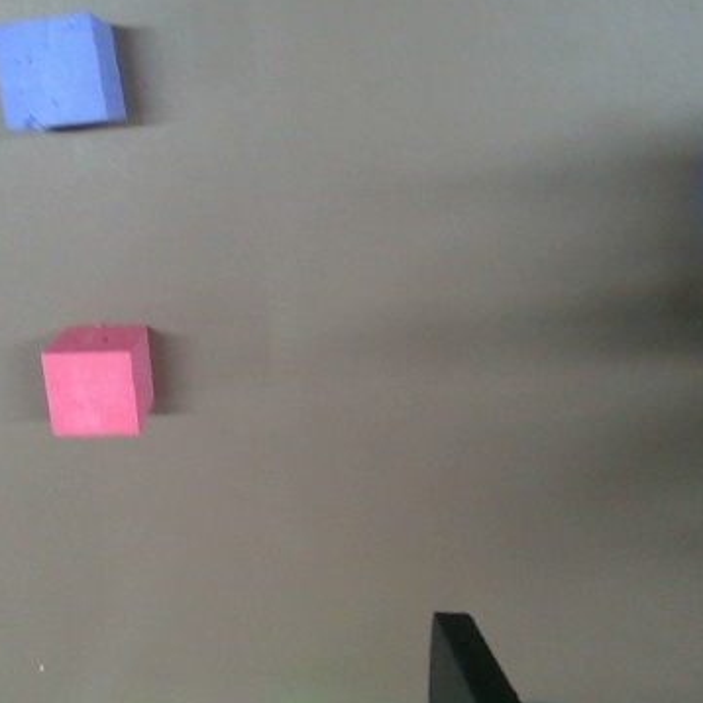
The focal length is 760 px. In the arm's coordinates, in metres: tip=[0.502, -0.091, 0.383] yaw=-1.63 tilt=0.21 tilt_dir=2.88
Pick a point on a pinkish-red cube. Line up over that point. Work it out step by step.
Pinkish-red cube: at (99, 374)
Where the gripper would land: (263, 296)
Error right in the image ≈ -0.107 m
Error up in the image ≈ -0.039 m
Image right, in the arm's axes = (cos(yaw), sin(yaw)) = (cos(-1.63), sin(-1.63)) = (-0.059, -0.998)
Image up, in the arm's axes = (-sin(yaw), cos(yaw)) = (0.998, -0.059)
Move = error right × image right + error up × image up = -0.107 × (-0.059, -0.998) + (-0.039) × (0.998, -0.059) = (-0.033, 0.109) m
New position = tip + move = (0.502, -0.091) + (-0.033, 0.109) = (0.469, 0.018) m
Distance to move = √((-0.033)² + 0.109²) = 0.114 m
Lined up before moving (within 0.02 m)? 0.114 ≥ 0.02, so no
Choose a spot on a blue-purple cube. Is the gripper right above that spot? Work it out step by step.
Blue-purple cube: at (55, 63)
Where the gripper would land: (263, 296)
Error right in the image ≈ -0.116 m
Error up in the image ≈ 0.151 m
Image right, in the arm's axes = (cos(yaw), sin(yaw)) = (cos(-1.63), sin(-1.63)) = (-0.059, -0.998)
Image up, in the arm's axes = (-sin(yaw), cos(yaw)) = (0.998, -0.059)
Move = error right × image right + error up × image up = -0.116 × (-0.059, -0.998) + 0.151 × (0.998, -0.059) = (0.158, 0.107) m
New position = tip + move = (0.502, -0.091) + (0.158, 0.107) = (0.660, 0.016) m
Distance to move = √(0.158² + 0.107²) = 0.191 m
Lined up (within 0.02 m)? 0.191 ≥ 0.02, so no
